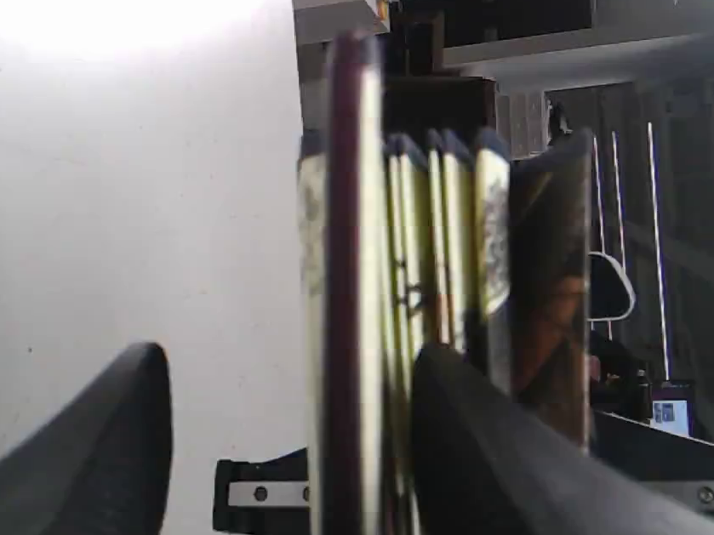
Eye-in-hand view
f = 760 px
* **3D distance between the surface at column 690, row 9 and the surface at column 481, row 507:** 578.6 centimetres.
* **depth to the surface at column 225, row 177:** 45.6 centimetres.
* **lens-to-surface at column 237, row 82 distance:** 48.5 centimetres.
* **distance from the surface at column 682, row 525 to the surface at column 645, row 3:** 595.7 centimetres.
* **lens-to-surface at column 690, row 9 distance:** 517.8 centimetres.
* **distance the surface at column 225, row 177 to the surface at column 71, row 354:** 19.4 centimetres.
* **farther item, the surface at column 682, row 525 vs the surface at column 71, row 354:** The surface at column 71, row 354.
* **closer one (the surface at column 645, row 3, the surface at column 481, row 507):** The surface at column 481, row 507.
